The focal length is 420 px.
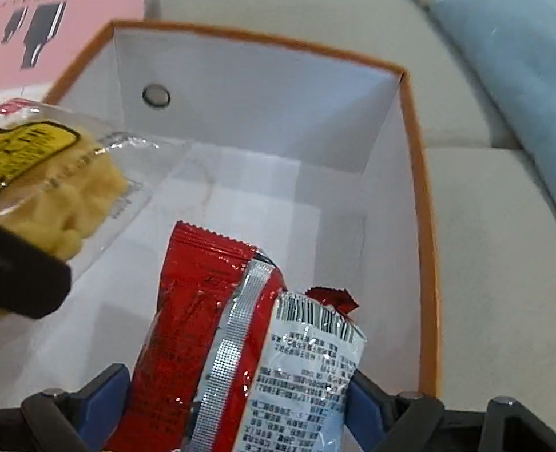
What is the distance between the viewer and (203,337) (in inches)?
4.77

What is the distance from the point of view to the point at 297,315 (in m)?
0.125

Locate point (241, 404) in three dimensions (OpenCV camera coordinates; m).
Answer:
(-0.010, 0.049, 0.111)

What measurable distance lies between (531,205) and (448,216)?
0.115m

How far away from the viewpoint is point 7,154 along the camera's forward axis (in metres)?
0.111

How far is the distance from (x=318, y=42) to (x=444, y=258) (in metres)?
0.319

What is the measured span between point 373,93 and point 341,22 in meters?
0.314

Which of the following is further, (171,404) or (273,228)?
(273,228)

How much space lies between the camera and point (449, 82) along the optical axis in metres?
0.504

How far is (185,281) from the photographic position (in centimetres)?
13.2

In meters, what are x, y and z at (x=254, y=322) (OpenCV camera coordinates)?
(-0.006, 0.028, 0.121)

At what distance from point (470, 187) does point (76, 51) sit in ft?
1.485

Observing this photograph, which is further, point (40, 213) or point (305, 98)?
point (305, 98)

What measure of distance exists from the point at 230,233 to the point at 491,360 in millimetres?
220

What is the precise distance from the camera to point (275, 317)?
0.404 ft

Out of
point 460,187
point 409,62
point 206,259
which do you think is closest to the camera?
point 206,259

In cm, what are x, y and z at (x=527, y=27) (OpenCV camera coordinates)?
(33.1, -26.7, 45.2)

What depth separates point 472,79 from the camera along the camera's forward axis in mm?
519

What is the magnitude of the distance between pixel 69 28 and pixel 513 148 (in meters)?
0.573

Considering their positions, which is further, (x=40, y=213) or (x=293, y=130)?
(x=293, y=130)

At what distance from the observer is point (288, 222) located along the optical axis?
0.328m

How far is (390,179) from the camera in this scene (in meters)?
0.274

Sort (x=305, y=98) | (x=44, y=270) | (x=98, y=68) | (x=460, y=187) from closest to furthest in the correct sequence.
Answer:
(x=44, y=270), (x=98, y=68), (x=305, y=98), (x=460, y=187)
